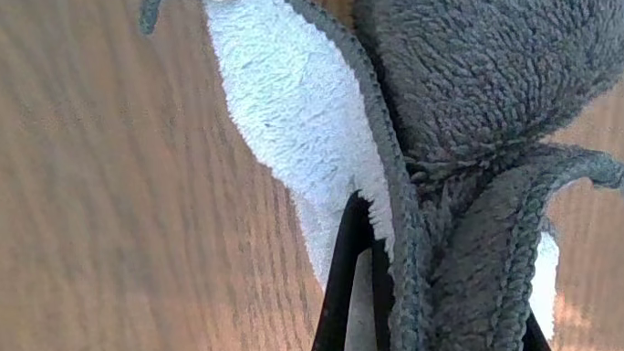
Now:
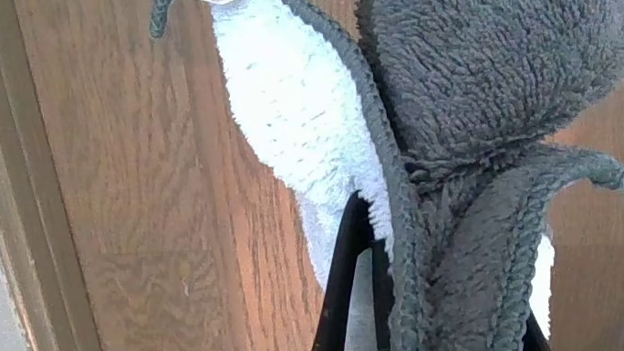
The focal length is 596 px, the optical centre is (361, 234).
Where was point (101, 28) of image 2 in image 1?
[9, 230]
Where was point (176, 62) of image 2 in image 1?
[125, 273]
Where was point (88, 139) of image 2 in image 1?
out of view
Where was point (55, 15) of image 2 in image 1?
out of view
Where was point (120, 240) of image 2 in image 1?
out of view
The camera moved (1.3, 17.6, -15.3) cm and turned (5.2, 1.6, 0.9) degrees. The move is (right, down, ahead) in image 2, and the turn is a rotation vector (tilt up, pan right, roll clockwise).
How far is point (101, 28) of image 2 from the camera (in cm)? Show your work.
Match in image 1: (9, 230)
Lens distortion: small
Corrected for the turn = (9, 230) rotated by (-5.2, -1.6, -0.9) degrees = (-15, 290)
Disparity in y = 290 - 28 = 262 px
Pixels from centre = 290 - 234 = 56 px
Depth = (focal length · move down - pixels from centre · move ahead) / disparity = (596 · 17.6 - 56 · (-15.3)) / 262 = (10489.6 - (-856.8)) / 262 = 11346.4 / 262 = 43.3 cm
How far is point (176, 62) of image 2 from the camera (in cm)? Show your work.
Match in image 1: (125, 273)
Lens distortion: small
Corrected for the turn = (125, 273) rotated by (-5.2, -1.6, -0.9) degrees = (104, 333)
Disparity in y = 333 - 62 = 271 px
Pixels from centre = 333 - 234 = 99 px
Depth = (focal length · move down - pixels from centre · move ahead) / disparity = (596 · 17.6 - 99 · (-15.3)) / 271 = (10489.6 - (-1514.7)) / 271 = 12004.3 / 271 = 44.3 cm
